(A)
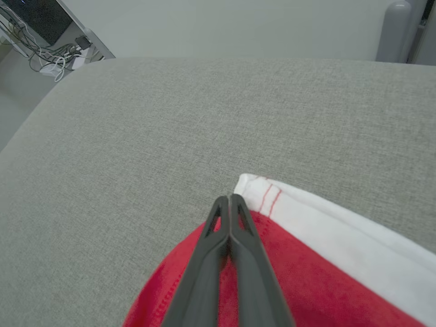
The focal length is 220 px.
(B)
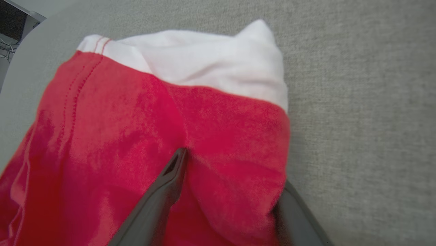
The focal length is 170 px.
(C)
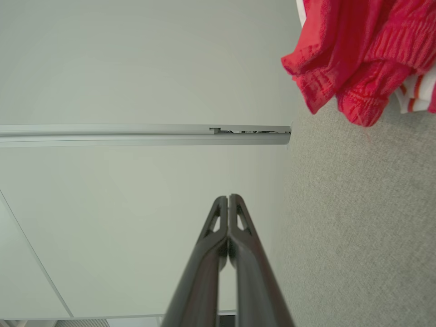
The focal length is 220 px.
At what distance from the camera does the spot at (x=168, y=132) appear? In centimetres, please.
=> roughly 73.5 cm
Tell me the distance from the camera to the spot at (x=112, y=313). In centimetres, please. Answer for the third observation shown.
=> roughly 106.5 cm
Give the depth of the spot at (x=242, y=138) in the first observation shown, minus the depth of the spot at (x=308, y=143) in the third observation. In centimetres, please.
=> -14.1 cm
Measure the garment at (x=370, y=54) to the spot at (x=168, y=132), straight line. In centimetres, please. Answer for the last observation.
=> roughly 66.1 cm
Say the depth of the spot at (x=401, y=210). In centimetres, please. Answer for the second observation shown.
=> roughly 5.9 cm
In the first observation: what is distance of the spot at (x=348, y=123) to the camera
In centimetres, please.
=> roughly 16.0 cm
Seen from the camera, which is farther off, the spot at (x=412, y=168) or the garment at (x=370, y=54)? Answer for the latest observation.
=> the spot at (x=412, y=168)
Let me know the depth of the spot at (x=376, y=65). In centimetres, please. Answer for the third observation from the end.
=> roughly 18.8 cm
